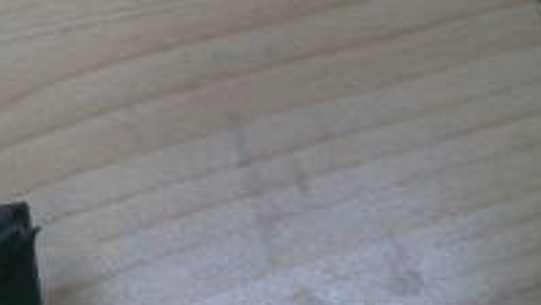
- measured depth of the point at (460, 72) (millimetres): 126
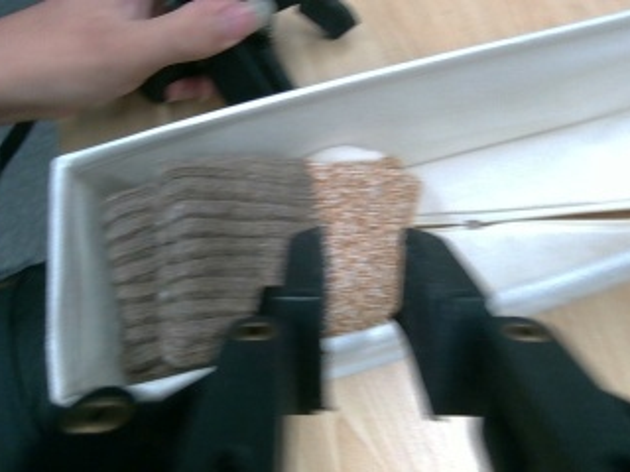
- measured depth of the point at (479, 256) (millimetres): 243
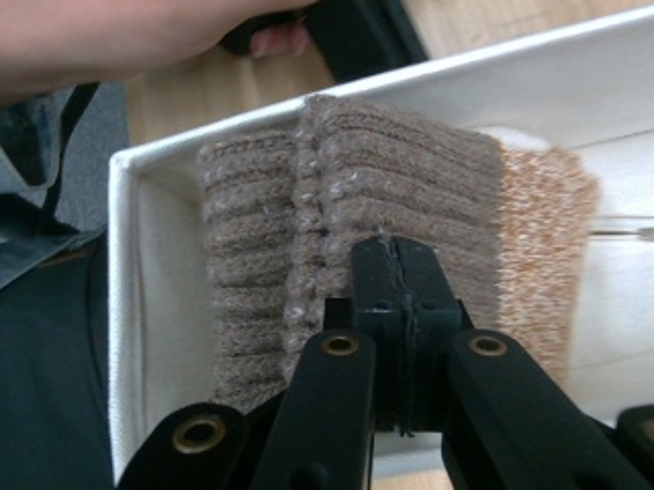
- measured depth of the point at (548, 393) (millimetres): 59
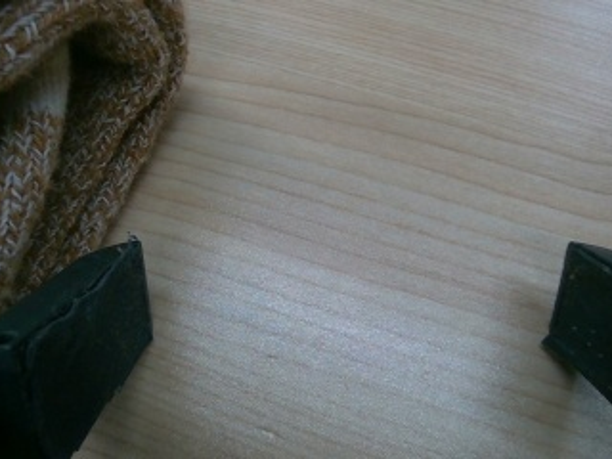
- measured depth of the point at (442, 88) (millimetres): 131
